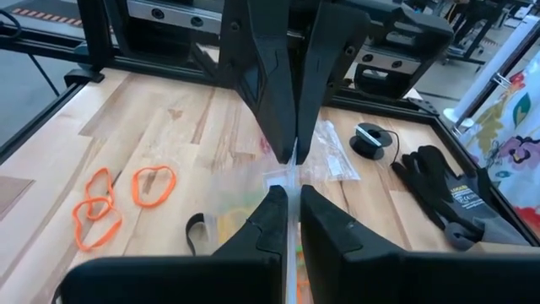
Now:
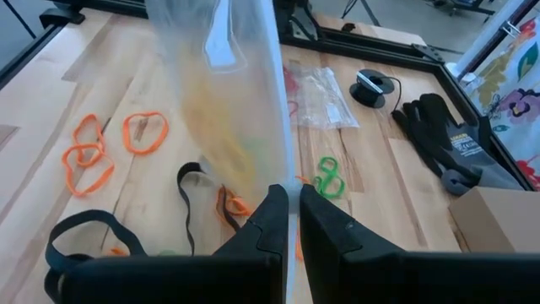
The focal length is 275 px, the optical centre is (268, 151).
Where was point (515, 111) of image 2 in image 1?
[516, 158]
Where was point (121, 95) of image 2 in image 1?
[133, 149]
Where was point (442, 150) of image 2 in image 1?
[443, 202]
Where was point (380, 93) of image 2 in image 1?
[379, 146]
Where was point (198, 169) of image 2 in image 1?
[203, 220]
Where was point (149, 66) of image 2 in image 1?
[160, 121]
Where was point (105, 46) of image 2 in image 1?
[121, 102]
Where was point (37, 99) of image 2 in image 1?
[54, 153]
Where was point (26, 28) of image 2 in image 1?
[51, 86]
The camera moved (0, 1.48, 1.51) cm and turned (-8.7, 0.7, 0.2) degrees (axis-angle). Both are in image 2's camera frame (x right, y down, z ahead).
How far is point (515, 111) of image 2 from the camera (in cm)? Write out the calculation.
In image 1: (516, 158)
Lens distortion: small
Without the rotation = (516, 158) rotated by (8.7, -0.7, -0.2) degrees = (512, 115)
Disparity in y = 115 - 111 = 4 px, too small to triangulate
Depth ≈ 117.4 cm
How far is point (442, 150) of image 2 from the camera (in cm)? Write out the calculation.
In image 1: (443, 202)
Lens distortion: small
Without the rotation = (443, 202) rotated by (8.7, -0.7, -0.2) degrees = (436, 159)
Disparity in y = 159 - 150 = 9 px, too small to triangulate
Depth ≈ 41.4 cm
